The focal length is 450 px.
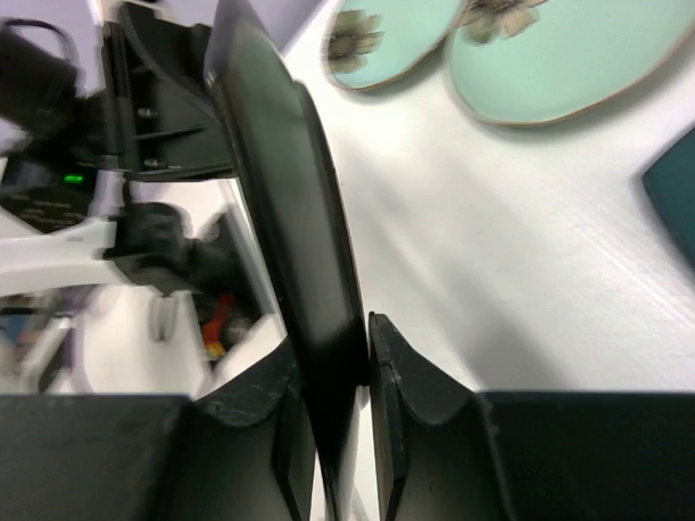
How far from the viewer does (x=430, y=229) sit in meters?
0.39

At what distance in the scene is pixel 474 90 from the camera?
1.330ft

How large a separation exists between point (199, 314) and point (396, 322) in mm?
276

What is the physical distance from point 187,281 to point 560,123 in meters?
0.39

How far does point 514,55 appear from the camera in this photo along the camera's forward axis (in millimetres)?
390

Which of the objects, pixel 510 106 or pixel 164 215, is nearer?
pixel 510 106

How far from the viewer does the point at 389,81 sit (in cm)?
46.1

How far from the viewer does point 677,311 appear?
0.865ft

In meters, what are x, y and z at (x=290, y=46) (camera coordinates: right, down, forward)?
(-0.082, -0.309, 0.641)

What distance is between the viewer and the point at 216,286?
0.52 meters

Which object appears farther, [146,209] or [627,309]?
[146,209]

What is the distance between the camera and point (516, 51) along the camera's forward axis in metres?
0.39

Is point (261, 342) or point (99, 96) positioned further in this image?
point (261, 342)

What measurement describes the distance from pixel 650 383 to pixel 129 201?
1.538 feet

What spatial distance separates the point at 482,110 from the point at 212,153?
0.812 feet

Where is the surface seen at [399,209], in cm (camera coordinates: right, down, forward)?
(4.9, -4.7, 42.1)

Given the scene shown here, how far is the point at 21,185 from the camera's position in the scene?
0.33m

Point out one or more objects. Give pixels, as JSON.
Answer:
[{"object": "plate", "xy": [286, 181]}]
